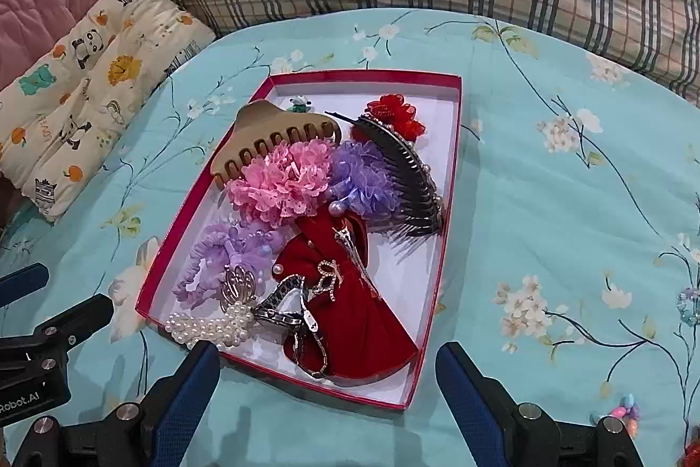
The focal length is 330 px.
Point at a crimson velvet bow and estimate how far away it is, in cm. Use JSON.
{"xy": [367, 344], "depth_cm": 18.2}
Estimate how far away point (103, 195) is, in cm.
35.4
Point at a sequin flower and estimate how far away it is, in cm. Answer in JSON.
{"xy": [281, 185], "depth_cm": 23.2}
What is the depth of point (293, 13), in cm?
40.0
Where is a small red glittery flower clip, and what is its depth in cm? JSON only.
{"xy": [391, 109], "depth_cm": 25.8}
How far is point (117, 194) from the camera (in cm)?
34.5
